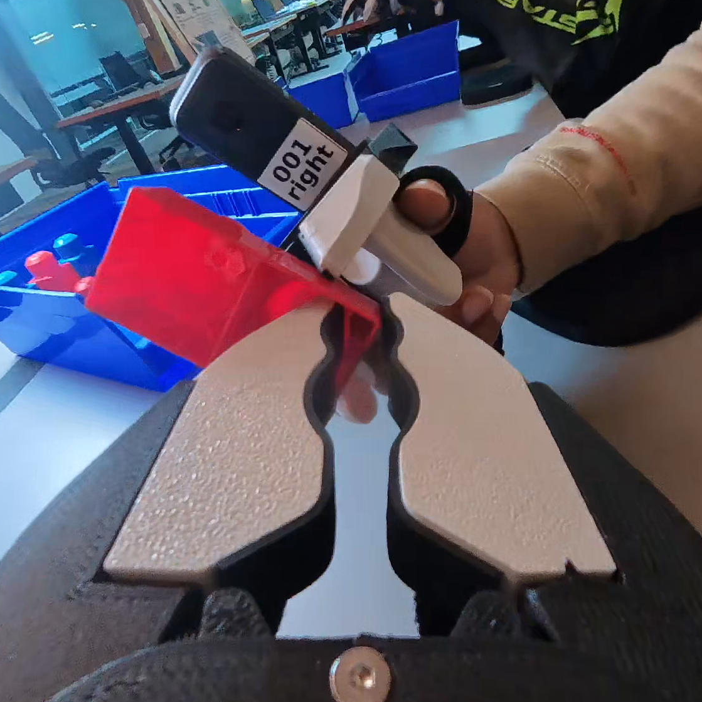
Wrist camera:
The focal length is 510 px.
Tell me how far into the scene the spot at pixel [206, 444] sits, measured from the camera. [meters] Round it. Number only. 0.08
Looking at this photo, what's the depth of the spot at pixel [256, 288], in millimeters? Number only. 121
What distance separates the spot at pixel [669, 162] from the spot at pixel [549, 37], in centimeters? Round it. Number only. 60
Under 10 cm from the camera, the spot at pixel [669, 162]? no
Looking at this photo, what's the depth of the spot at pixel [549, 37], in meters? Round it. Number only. 0.75
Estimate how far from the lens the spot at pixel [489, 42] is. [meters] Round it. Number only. 0.96
